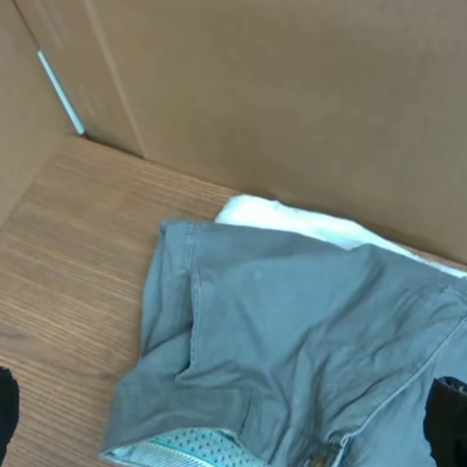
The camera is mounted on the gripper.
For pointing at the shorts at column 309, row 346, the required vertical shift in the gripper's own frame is down.
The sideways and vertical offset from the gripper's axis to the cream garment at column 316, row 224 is 94 mm to the right and 108 mm down.
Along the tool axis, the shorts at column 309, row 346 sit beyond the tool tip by 222 mm.
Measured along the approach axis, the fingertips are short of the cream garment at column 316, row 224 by 333 mm.
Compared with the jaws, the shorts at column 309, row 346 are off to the right.
